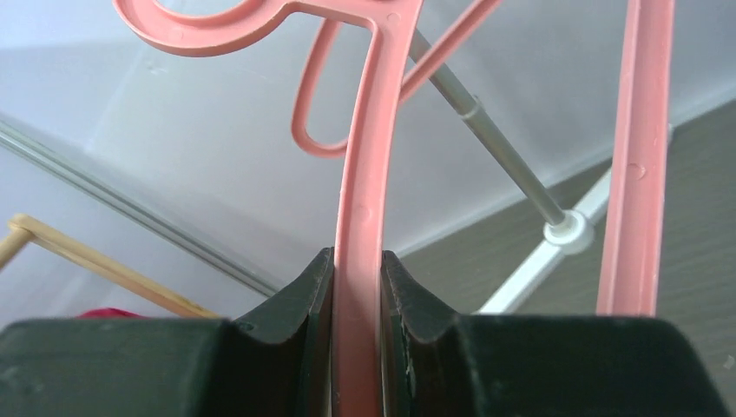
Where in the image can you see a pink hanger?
[370,165]

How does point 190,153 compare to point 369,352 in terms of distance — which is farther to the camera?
point 190,153

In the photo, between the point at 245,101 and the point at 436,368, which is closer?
the point at 436,368

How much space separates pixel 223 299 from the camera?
2.959 ft

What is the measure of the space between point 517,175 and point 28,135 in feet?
2.950

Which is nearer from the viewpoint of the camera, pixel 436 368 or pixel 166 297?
pixel 436 368

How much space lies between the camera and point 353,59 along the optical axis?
1.777 feet

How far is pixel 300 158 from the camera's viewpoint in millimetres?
679

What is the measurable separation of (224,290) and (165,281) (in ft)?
0.444

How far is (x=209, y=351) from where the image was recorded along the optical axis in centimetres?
3.6

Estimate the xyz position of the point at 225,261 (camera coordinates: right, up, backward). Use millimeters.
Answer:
(-338, -117, -916)

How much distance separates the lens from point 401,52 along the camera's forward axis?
0.142 metres

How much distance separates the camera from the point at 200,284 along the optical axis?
2.885ft

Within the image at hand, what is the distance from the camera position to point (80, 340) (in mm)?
33

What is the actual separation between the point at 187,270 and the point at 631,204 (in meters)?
0.912

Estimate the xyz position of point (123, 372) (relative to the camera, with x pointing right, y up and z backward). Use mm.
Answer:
(-20, -13, -31)

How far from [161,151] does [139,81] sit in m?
0.143

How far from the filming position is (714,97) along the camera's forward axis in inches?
19.02
